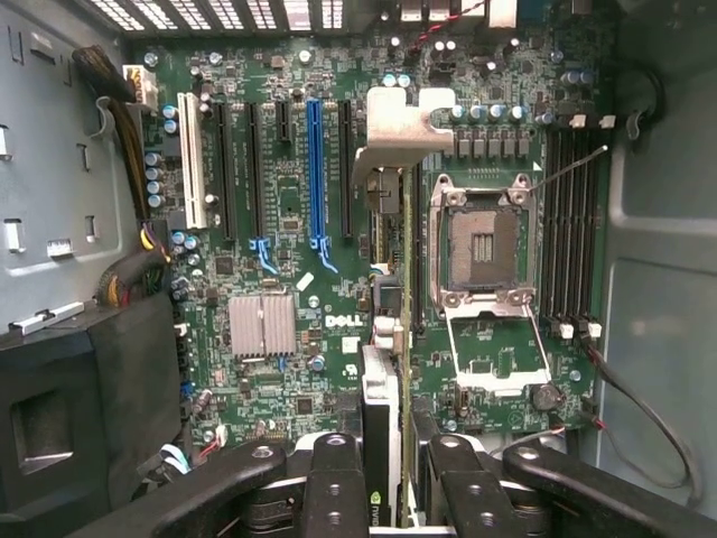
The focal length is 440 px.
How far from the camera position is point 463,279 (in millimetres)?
315

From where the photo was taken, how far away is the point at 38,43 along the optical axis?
8.01 inches

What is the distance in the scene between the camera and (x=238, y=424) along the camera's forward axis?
1.068 feet

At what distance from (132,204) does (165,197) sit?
21 mm

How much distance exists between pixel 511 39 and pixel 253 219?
207 millimetres

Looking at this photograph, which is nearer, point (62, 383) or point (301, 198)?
point (62, 383)

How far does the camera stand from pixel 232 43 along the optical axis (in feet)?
0.94

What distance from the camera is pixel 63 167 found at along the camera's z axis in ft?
0.72

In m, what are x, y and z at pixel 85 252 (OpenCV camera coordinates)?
(-0.147, -0.012, 0.237)

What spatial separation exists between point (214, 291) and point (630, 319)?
286 mm

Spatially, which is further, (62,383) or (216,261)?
(216,261)

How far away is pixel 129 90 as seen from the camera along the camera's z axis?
240 millimetres

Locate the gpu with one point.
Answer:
[383,370]

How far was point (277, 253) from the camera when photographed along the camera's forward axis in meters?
0.31

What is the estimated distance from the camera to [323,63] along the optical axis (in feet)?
0.96

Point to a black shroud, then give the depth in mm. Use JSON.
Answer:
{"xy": [67, 415], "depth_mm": 190}

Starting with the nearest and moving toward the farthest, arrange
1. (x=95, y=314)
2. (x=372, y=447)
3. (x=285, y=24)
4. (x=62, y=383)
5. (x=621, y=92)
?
(x=372, y=447) → (x=62, y=383) → (x=95, y=314) → (x=285, y=24) → (x=621, y=92)

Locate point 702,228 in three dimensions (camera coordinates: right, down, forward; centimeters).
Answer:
(18.9, -2.5, 23.8)

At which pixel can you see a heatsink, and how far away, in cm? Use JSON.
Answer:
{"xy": [263, 325], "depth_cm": 31.0}

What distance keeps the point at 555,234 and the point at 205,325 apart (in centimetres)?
25.8

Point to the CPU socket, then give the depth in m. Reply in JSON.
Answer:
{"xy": [484, 241], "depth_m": 0.313}
